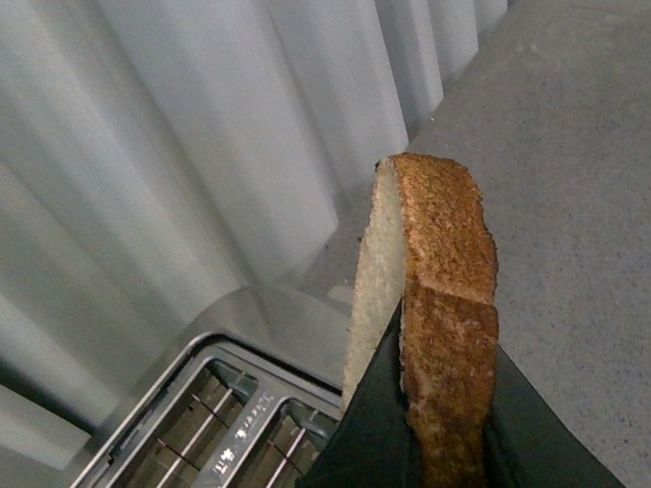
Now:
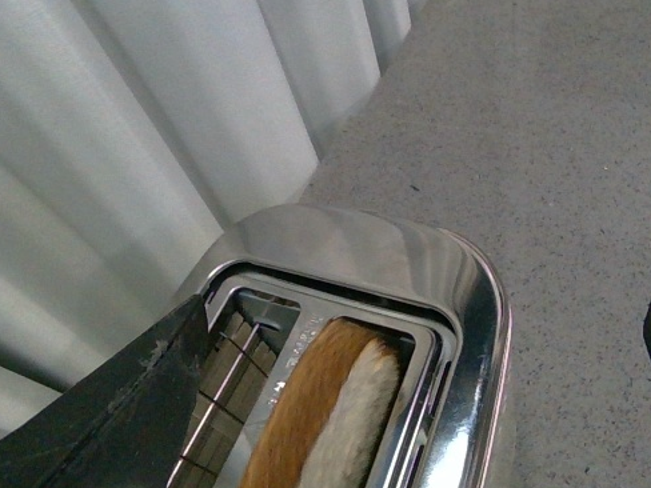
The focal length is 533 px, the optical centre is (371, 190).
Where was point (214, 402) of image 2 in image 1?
[181, 456]
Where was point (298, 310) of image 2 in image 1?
[256, 385]
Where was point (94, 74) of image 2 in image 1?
[125, 153]
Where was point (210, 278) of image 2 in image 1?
[191, 344]
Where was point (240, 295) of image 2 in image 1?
[215, 363]
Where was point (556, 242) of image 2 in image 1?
[547, 329]
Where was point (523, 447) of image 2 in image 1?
out of view
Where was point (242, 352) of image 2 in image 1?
[212, 414]
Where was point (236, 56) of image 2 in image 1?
[261, 132]
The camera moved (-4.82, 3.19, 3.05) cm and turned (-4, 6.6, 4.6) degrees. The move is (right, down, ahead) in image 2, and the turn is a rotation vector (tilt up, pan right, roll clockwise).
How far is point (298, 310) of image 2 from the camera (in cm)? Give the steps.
Same point in image 1: (256, 385)
Lens distortion: small
With the camera's turn undone = (256, 385) rotated by (4, -6.6, -4.6) degrees = (208, 360)
Disparity in x = 208 - 298 = -90 px
Pixels from centre = 208 - 371 = -163 px
Depth = (focal length * move right - pixels from centre * move ahead) / disparity = (533 * (-4.82) - (-163) * 3.05) / (-90) = (-2569.06 - (-497.15)) / (-90) = -2071.91 / (-90) = 23.0 cm
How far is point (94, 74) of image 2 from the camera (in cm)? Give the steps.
Same point in image 1: (125, 153)
Lens distortion: small
With the camera's turn undone = (125, 153) rotated by (4, -6.6, -4.6) degrees = (40, 136)
Disparity in y = 136 - 74 = 62 px
Pixels from centre = 136 - 190 = -54 px
Depth = (focal length * move down - pixels from centre * move ahead) / disparity = (533 * 3.19 - (-54) * 3.05) / 62 = (1700.27 - (-164.7)) / 62 = 1864.97 / 62 = 30.1 cm
